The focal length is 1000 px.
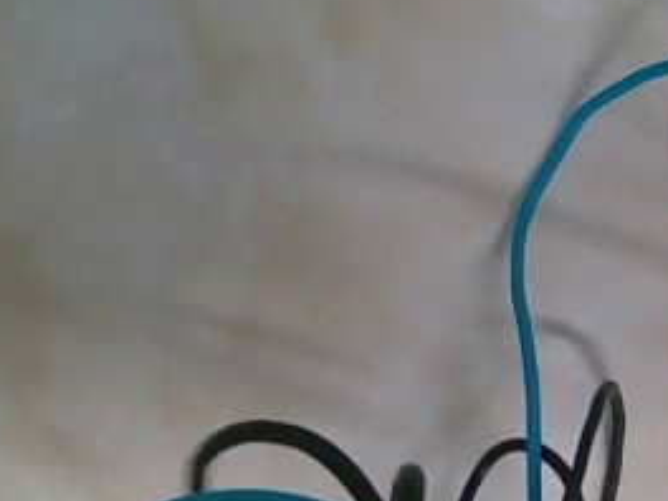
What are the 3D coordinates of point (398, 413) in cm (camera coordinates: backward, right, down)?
(-13.9, 0.9, 2.3)

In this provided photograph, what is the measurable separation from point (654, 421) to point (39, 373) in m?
0.087

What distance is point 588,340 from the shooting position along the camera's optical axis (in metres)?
0.141

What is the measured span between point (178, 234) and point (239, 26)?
0.092 ft

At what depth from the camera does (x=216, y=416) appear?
136 mm

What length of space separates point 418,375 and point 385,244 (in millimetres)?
19

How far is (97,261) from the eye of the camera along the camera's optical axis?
131 mm

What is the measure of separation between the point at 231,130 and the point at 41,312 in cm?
3.4

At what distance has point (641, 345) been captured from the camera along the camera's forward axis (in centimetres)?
14.2

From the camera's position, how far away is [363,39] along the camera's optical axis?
0.132m

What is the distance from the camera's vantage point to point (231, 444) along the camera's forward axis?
0.137 m

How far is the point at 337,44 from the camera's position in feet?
0.432

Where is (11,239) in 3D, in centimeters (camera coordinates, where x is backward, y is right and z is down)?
(-13.0, -4.1, -0.1)

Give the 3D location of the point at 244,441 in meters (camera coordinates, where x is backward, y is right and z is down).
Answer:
(-0.137, -0.012, 0.026)

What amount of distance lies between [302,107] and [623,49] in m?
0.045

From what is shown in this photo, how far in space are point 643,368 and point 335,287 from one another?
0.047 m

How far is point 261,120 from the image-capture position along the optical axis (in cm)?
13.2

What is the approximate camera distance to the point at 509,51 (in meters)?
0.135
